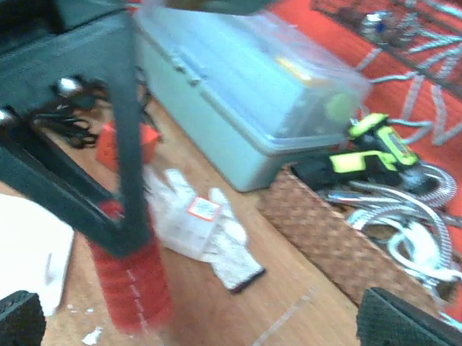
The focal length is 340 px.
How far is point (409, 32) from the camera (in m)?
0.53
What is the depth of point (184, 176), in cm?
52.5
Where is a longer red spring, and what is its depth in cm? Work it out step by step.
Location: (133, 281)
Endpoints: (102, 290), (165, 275)
Apparent size = √((165 - 102)² + (290 - 275)²) = 65 px
Real size ≈ 2.6 cm
Distance from the camera = focal length · real size / apparent size = 340 · 2.6 / 65 = 13.6 cm
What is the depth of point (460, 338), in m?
0.06
